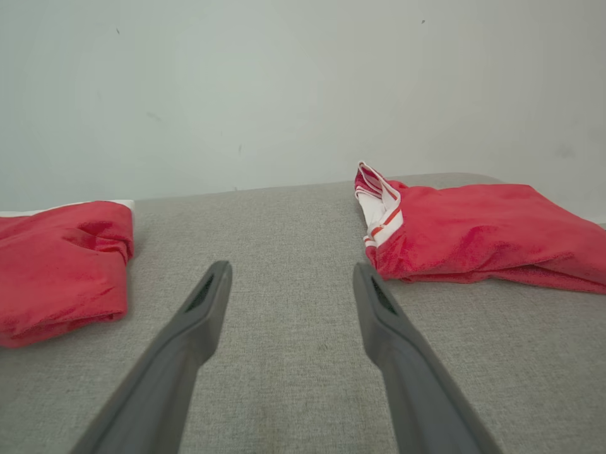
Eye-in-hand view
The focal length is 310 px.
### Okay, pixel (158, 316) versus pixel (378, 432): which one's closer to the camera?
pixel (378, 432)

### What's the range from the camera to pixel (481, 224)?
238 mm

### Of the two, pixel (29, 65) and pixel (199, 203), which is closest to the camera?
pixel (199, 203)

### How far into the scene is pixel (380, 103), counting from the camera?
620 mm

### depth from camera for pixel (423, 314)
220 mm

